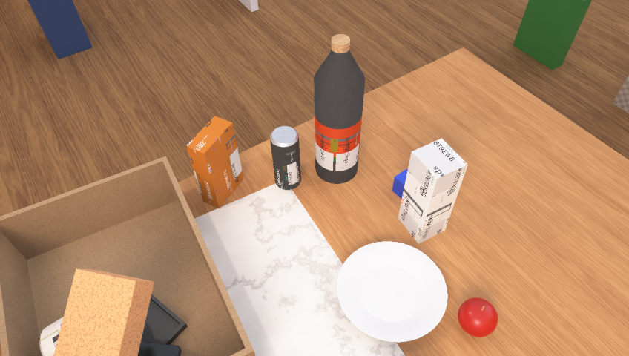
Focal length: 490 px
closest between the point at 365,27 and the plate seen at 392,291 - the plate seen at 392,291
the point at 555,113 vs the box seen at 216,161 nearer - the box seen at 216,161
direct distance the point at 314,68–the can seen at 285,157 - 149 cm
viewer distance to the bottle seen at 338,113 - 84 cm
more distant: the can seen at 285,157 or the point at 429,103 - the point at 429,103
